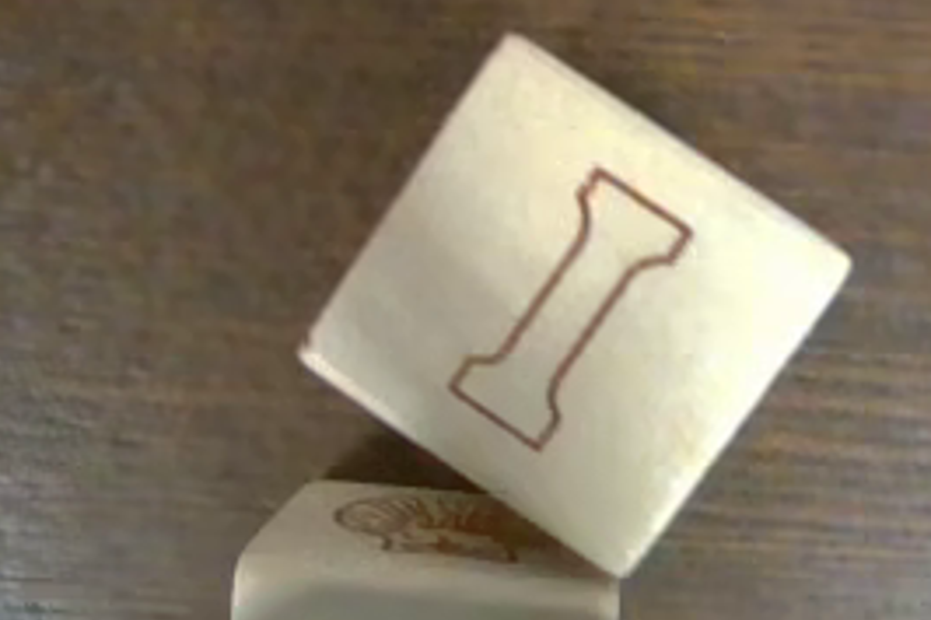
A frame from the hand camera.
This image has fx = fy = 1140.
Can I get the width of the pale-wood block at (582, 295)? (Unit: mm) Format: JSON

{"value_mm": 30}

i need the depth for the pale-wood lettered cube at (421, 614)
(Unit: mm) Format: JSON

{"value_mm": 88}

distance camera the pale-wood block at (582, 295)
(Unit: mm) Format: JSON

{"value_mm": 85}

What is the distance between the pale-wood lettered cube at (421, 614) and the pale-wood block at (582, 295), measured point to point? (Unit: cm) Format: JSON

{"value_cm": 2.8}

